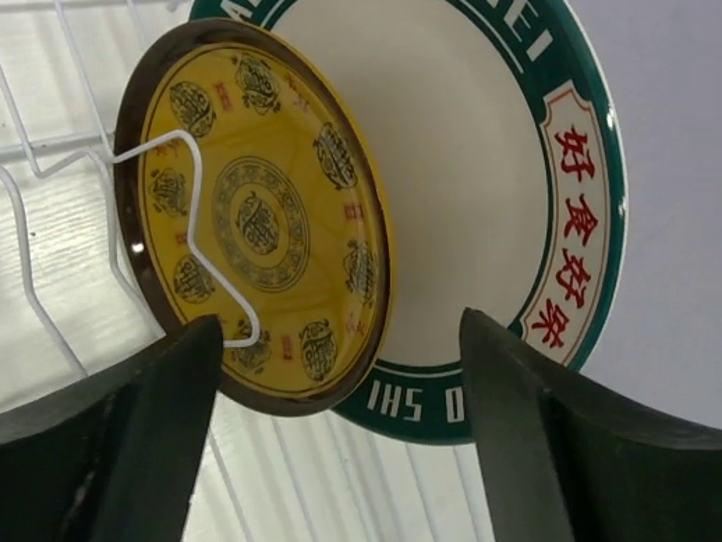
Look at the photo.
A hand reaching in from which edge of the photo is more likely to knock the dish rack at (32,25), left or right? left
Suppose the dish rack at (32,25) gets nudged to the right in the picture; would it end up more centred? yes
